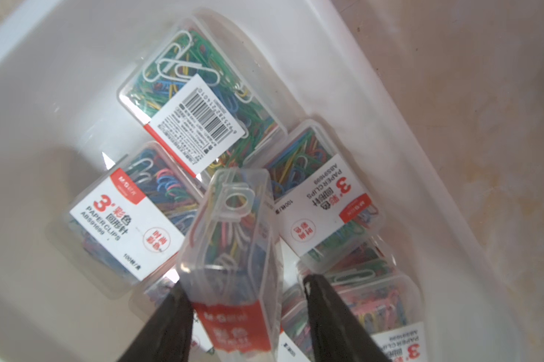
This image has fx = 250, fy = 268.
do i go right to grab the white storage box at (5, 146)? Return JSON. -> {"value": false}
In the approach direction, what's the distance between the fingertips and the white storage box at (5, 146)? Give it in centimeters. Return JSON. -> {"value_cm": 3}
